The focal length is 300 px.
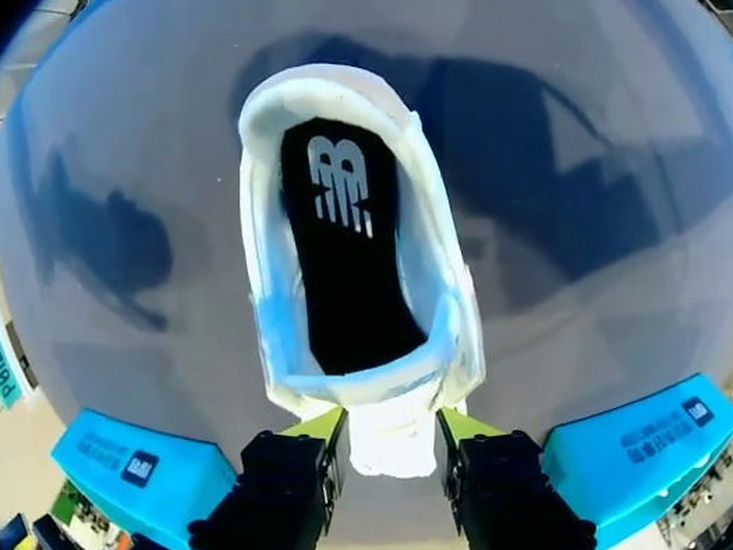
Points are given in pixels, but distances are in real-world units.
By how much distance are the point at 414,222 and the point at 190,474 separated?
1.177 ft

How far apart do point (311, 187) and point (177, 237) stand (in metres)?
0.141

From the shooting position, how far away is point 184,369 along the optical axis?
250mm

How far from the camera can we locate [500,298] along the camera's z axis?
0.685ft

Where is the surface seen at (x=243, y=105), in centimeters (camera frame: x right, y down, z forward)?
(-9.0, -12.2, 17.2)

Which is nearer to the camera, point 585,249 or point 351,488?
point 585,249

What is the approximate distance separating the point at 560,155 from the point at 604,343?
0.623 feet

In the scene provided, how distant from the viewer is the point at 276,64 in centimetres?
16.1

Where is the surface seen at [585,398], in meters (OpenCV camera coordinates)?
(0.245, 0.137, 0.242)

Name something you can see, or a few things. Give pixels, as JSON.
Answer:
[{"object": "white shoe tongue", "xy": [393, 446]}]

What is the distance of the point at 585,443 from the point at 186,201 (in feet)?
1.504

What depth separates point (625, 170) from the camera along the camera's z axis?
165 mm

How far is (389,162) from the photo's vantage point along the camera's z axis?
0.466 ft

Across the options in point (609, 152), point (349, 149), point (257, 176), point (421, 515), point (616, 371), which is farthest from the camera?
point (421, 515)

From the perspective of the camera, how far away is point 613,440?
207 mm

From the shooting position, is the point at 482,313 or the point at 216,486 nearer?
the point at 482,313

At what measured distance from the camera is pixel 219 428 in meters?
0.276

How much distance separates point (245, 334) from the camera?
23.1 cm
